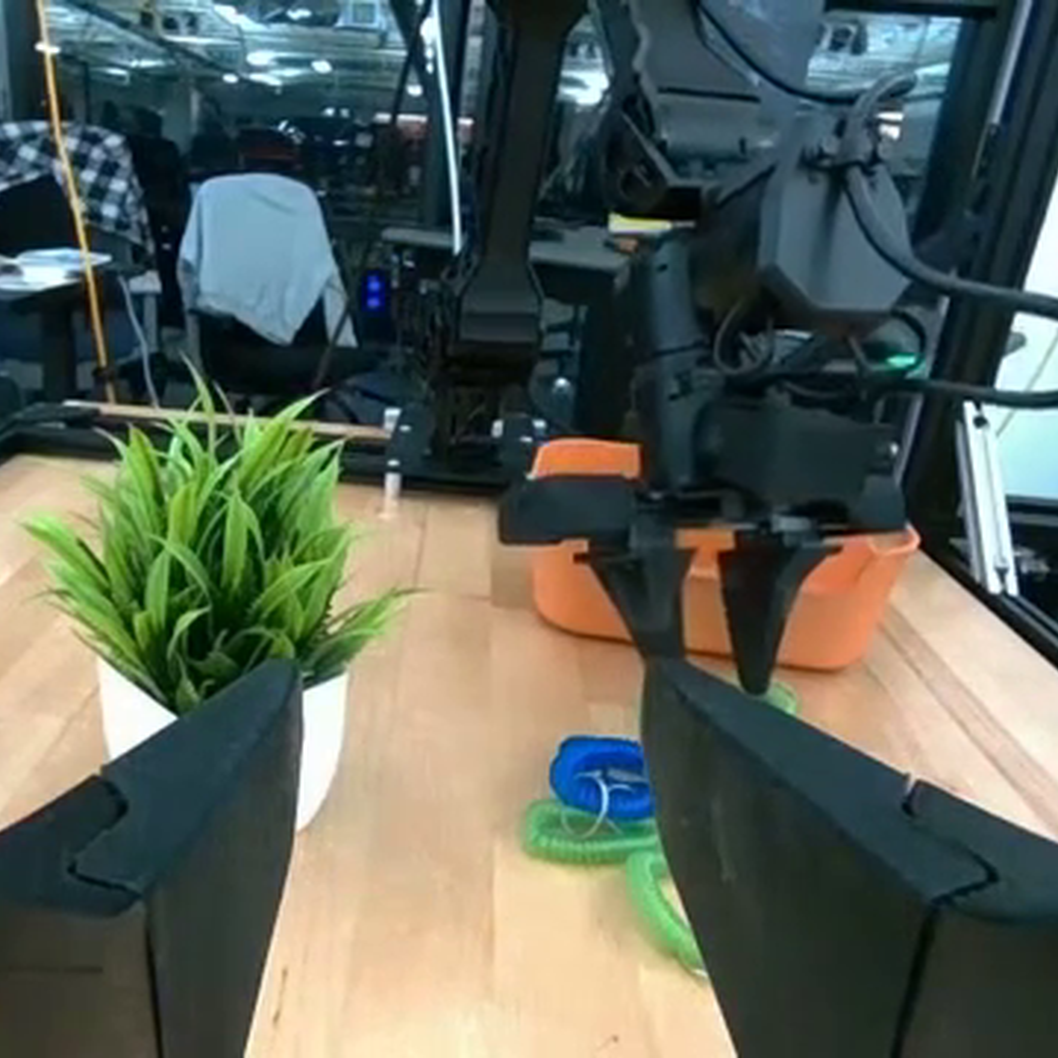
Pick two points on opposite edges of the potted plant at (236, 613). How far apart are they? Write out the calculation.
Actual size ≈ 8.7 cm
Edge pixels: (102, 671), (344, 567)
Size in the image = √((344 - 102)² + (671 - 567)²) = 263 px
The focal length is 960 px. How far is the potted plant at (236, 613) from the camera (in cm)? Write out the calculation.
Distance = focal length × actual size / size in the image = 960 × 8.7 / 263 = 31.8 cm
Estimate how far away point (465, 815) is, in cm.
38.2
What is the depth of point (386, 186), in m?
2.902
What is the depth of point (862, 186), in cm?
34.9
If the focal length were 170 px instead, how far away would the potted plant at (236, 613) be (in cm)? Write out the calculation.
Distance = focal length × actual size / size in the image = 170 × 8.7 / 263 = 5.6 cm
